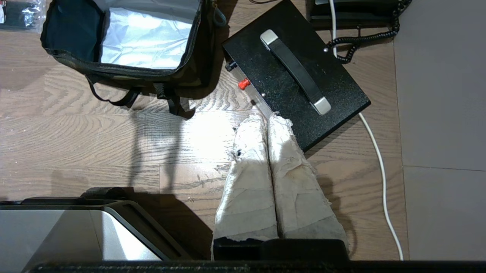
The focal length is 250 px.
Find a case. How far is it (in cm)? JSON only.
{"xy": [296, 76], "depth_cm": 45.8}
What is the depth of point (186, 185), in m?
0.611
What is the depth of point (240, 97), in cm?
62.2
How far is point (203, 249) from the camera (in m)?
0.599
